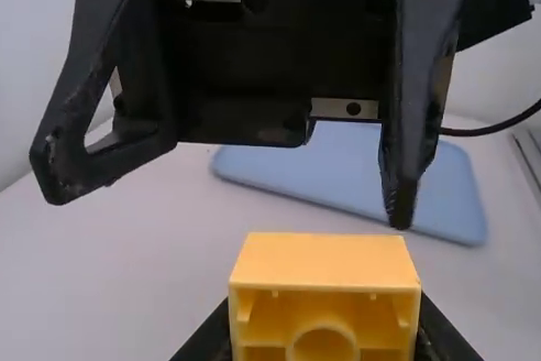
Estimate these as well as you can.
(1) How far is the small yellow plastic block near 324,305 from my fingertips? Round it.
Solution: 3 centimeters
